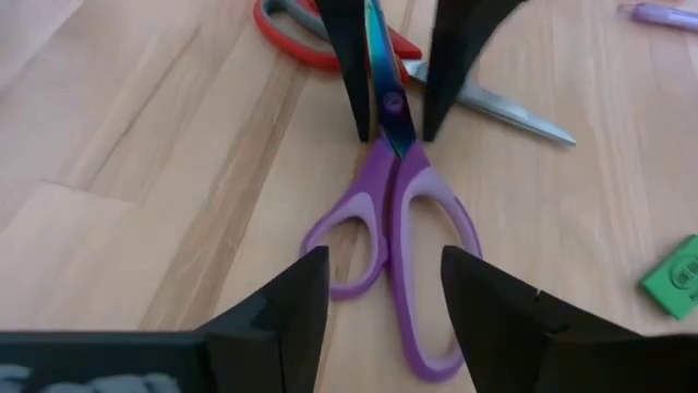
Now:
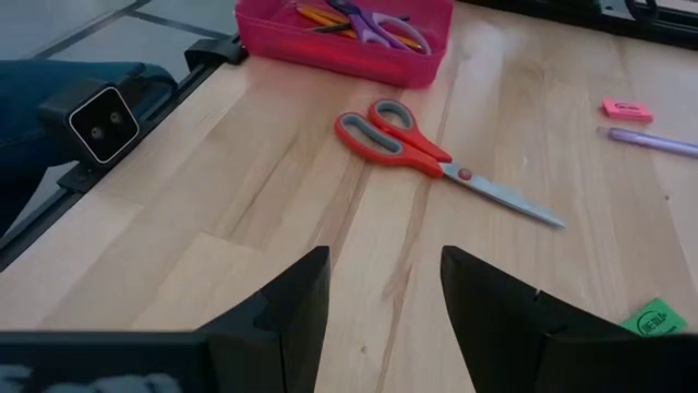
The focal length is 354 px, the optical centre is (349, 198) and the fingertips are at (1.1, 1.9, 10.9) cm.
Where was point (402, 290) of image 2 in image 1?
[349, 249]
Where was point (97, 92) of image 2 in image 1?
out of view
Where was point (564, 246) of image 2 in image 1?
[573, 171]
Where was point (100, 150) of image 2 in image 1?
out of view
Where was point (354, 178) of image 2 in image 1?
[282, 89]
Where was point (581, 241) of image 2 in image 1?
[596, 165]
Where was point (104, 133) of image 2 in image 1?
out of view
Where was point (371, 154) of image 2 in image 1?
[307, 53]
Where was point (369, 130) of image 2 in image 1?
[305, 18]
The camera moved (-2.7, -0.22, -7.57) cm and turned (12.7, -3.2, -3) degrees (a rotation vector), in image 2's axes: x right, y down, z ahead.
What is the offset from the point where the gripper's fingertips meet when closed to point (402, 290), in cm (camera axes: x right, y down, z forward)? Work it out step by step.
Same point in image 1: (349, 249)
Lens distortion: small
Without the rotation = (349, 249) rotated by (-12.7, 3.2, 3) degrees = (364, 334)
Disparity in y = 334 - 290 = 44 px
Pixels from centre = 334 - 198 = 136 px
Depth = (focal length * move down - pixels from centre * move ahead) / disparity = (354 * (-0.22) - 136 * (-7.57)) / 44 = (-77.88 - (-1029.52)) / 44 = 951.64 / 44 = 21.6 cm
Right of the camera = (x - centre x) * depth / focal length = (402 - 349) * 21.6 / 354 = 3.2 cm
Down from the camera = (y - centre y) * depth / focal length = (290 - 198) * 21.6 / 354 = 5.6 cm
Offset = (right, down, depth) - fingertips = (3.2, 5.6, 21.6) - (1.1, 1.9, 10.9) = (2.1, 3.7, 10.7) cm
Is that point where the fingertips would close? no
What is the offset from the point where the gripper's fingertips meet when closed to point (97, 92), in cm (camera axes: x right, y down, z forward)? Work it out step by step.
Same point in image 1: out of view, so can't triangulate
Depth ≈ 23.7 cm
Right of the camera ≈ -17.1 cm
Down from the camera ≈ -7.2 cm
Offset = (right, down, depth) - fingertips = (-17.1, -7.2, 23.7) - (1.1, 1.9, 10.9) = (-18.2, -9.1, 12.8) cm
Is that point where the fingertips would close? no
